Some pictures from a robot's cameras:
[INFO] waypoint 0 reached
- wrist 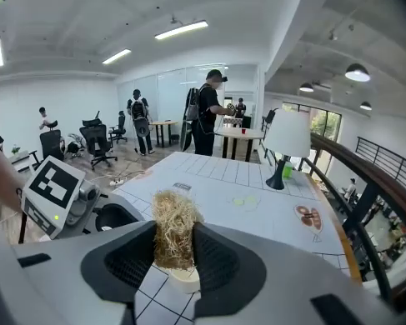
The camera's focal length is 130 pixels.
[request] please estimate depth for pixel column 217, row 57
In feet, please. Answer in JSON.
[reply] {"result_ft": 9.5}
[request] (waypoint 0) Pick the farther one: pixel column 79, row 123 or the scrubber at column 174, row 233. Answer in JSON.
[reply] {"result": "pixel column 79, row 123"}
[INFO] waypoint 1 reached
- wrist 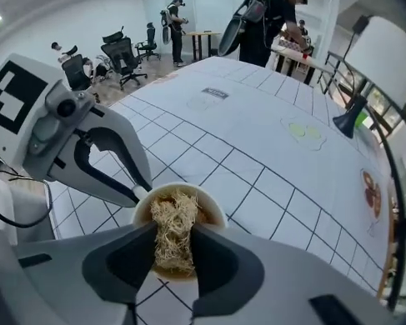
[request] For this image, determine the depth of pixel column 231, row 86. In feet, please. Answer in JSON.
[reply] {"result_ft": 1.4}
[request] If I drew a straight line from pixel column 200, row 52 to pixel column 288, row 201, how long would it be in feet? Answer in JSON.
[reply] {"result_ft": 12.6}
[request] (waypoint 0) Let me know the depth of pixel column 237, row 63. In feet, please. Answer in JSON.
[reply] {"result_ft": 9.3}
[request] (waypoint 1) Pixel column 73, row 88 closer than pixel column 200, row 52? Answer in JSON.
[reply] {"result": true}
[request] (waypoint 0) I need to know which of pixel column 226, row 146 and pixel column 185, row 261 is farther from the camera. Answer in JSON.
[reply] {"result": "pixel column 226, row 146"}
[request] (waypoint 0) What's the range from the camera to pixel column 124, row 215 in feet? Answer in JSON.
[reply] {"result_ft": 0.6}
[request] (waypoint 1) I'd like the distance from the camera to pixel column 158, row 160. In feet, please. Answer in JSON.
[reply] {"result_ft": 0.8}
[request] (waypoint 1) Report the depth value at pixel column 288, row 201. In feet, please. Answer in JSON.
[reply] {"result_ft": 0.7}
